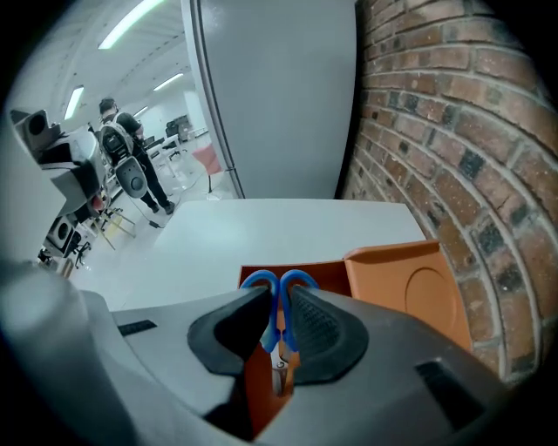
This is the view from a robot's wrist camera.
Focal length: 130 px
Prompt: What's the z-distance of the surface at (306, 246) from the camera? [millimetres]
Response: approximately 219 millimetres

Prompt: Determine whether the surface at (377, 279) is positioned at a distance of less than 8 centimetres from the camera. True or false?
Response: false

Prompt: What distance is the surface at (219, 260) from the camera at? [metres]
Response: approximately 0.211 metres

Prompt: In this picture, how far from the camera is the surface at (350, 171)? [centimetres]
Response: approximately 60.8 centimetres

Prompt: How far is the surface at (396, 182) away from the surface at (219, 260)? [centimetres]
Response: approximately 47.7 centimetres

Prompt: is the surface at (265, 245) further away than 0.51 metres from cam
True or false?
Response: false

